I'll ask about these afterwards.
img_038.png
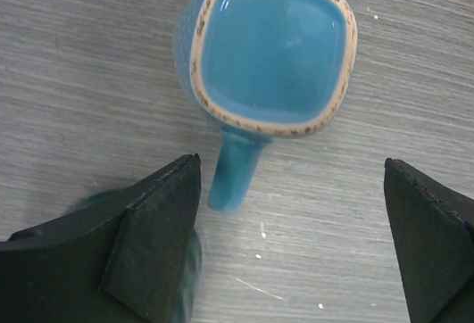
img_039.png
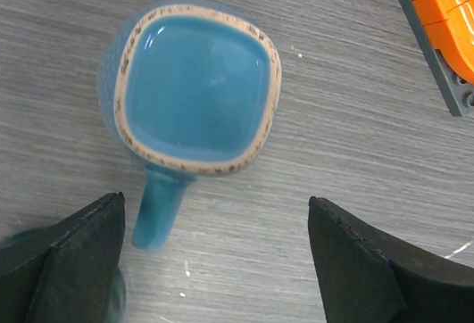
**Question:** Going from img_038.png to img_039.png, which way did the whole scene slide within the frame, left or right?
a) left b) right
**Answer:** a

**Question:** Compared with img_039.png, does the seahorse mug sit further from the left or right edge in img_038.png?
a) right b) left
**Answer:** b

